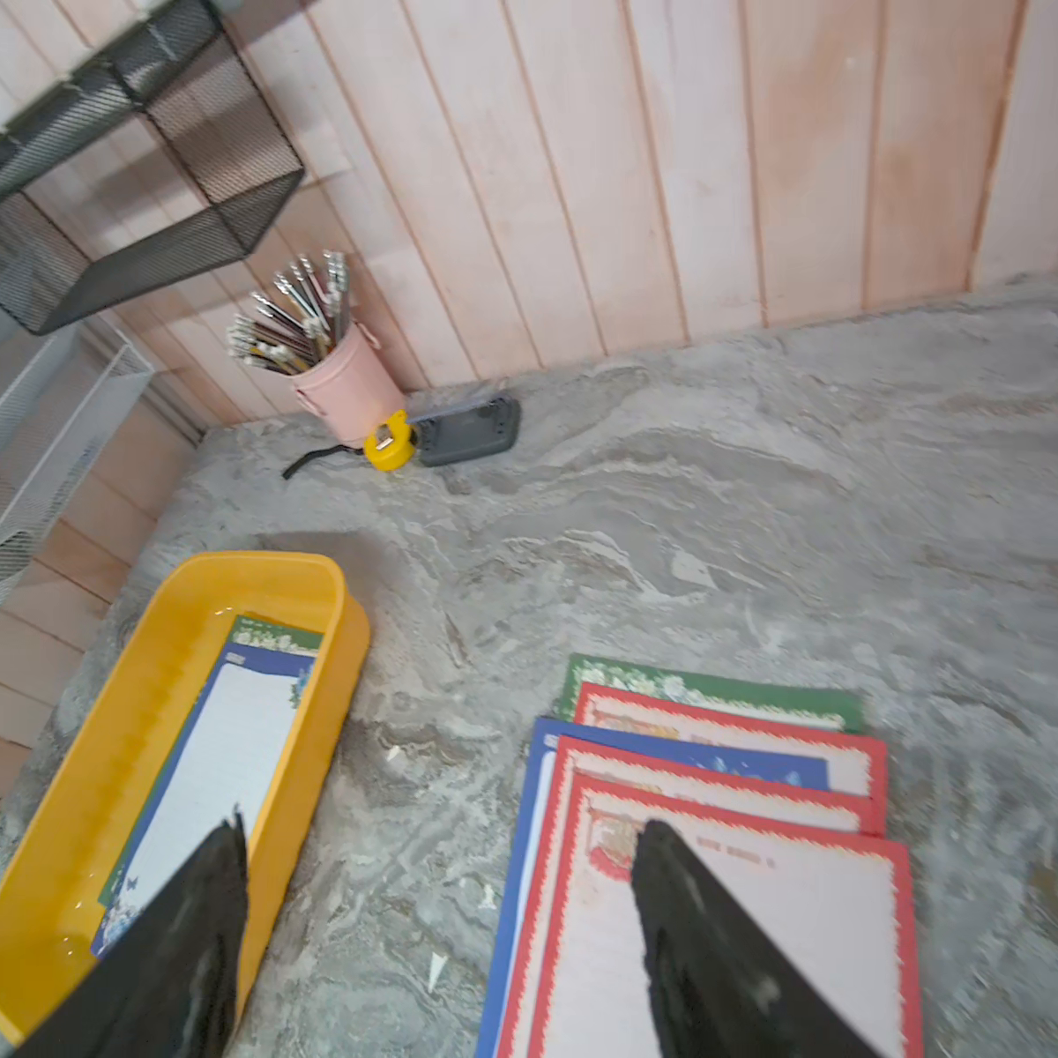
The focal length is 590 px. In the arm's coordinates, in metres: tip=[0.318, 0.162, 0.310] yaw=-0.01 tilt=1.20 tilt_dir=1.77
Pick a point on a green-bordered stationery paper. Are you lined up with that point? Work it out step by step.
Green-bordered stationery paper: pixel (815, 707)
Going straight down, the gripper lands at: (721, 986)
Error right in the image: about 0.083 m
Error up in the image: about 0.120 m
Image right, in the arm's axes = (cos(yaw), sin(yaw)) = (cos(-0.01), sin(-0.01)) = (1.000, -0.010)
Image up, in the arm's axes = (-sin(yaw), cos(yaw)) = (0.010, 1.000)
Move = error right * image right + error up * image up = 0.083 * (1.000, -0.010) + 0.120 * (0.010, 1.000) = (0.084, 0.119) m
Target = tip + move = (0.318, 0.162) + (0.084, 0.119) = (0.402, 0.281) m
Length of the move = sqrt(0.084^2 + 0.119^2) = 0.146 m
Lined up (within 0.02 m)? 0.146 >= 0.02, so no
